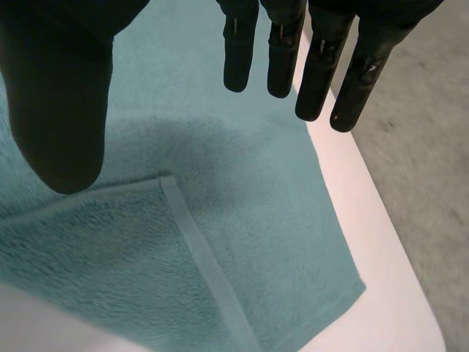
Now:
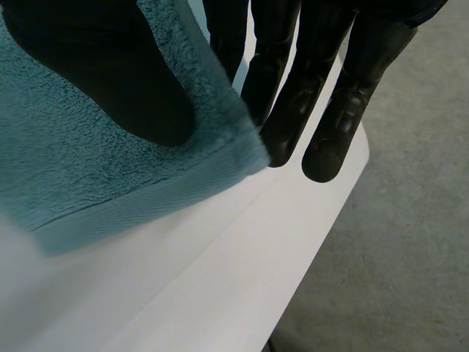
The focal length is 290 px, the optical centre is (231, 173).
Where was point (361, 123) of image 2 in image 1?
[431, 306]
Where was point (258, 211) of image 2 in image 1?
out of view
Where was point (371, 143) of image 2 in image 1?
[447, 331]
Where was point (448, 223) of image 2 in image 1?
out of view
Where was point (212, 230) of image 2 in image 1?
out of view
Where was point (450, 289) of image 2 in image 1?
out of view
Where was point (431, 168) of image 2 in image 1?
out of view
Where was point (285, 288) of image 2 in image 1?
out of view
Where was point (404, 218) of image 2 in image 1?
out of view
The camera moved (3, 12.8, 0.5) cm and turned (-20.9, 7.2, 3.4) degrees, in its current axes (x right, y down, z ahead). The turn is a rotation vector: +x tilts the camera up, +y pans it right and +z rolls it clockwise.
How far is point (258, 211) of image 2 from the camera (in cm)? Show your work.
Same point in image 1: out of view, so can't triangulate
Depth by eye ≈ 31.7 cm
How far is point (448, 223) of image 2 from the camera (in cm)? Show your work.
Same point in image 1: out of view, so can't triangulate
Depth by eye ≈ 65.1 cm
